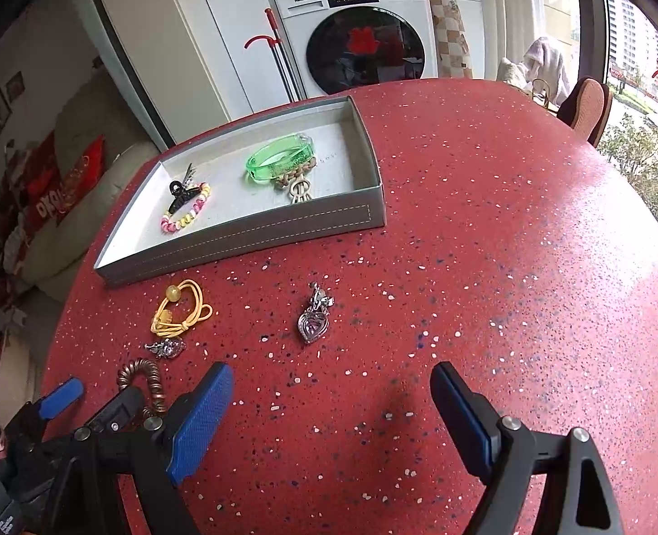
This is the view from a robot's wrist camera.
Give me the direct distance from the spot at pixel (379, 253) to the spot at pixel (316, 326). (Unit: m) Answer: 0.066 m
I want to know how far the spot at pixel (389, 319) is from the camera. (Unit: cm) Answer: 15.6 cm
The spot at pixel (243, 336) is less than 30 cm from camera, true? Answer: yes
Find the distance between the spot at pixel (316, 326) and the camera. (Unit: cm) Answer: 15.9 cm
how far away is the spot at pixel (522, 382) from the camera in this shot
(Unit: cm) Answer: 11.4 cm
